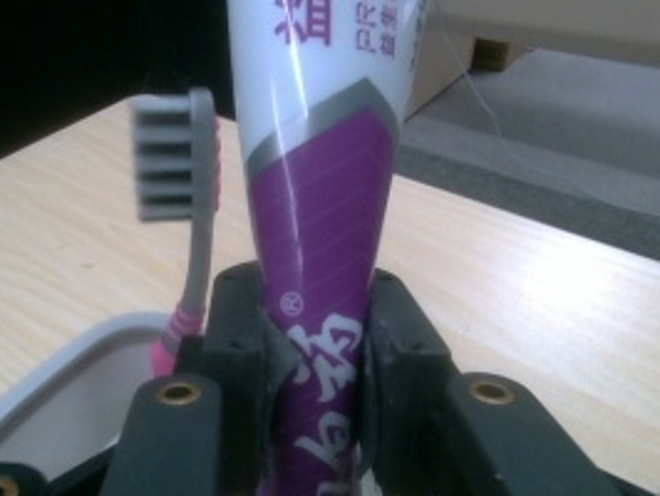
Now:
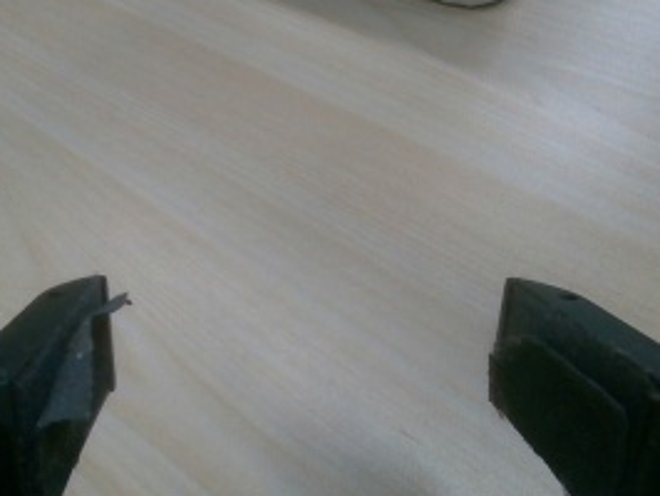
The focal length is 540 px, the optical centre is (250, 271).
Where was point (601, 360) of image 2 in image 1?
on the gripper
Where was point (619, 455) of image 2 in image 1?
on the gripper
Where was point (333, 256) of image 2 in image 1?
out of view
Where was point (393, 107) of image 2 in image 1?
out of view
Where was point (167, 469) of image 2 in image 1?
out of view
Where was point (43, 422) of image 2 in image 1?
on the gripper
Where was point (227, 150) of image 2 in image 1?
out of view
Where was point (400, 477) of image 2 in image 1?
out of view
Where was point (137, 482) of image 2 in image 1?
out of view
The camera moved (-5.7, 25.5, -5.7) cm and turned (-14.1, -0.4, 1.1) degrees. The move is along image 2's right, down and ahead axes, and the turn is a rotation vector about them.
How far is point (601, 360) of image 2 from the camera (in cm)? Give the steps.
Same point in image 1: it moves with the camera, so can't triangulate
Estimated depth: about 7.4 cm
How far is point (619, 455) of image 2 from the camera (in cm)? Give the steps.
Same point in image 1: it moves with the camera, so can't triangulate
Estimated depth: about 7.0 cm
